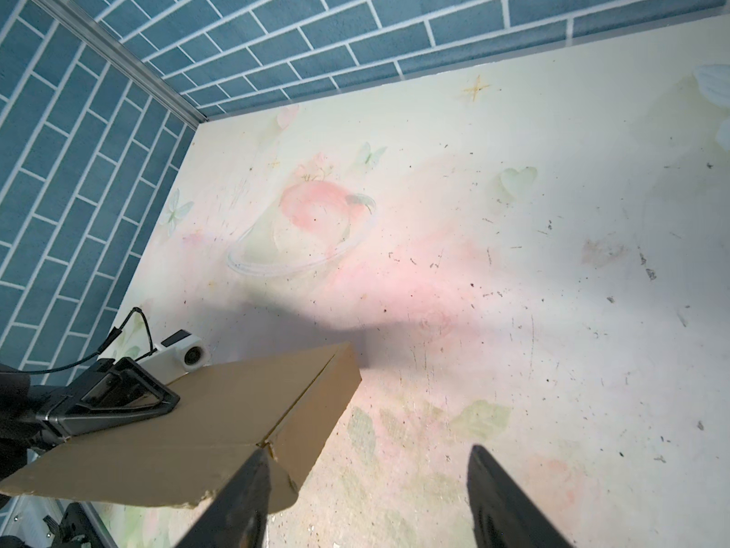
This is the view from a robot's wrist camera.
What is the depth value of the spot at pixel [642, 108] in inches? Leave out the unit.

11.3

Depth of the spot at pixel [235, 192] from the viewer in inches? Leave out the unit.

22.6

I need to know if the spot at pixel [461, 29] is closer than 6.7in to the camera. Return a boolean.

False

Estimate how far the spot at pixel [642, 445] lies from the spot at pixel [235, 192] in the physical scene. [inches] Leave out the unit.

24.3

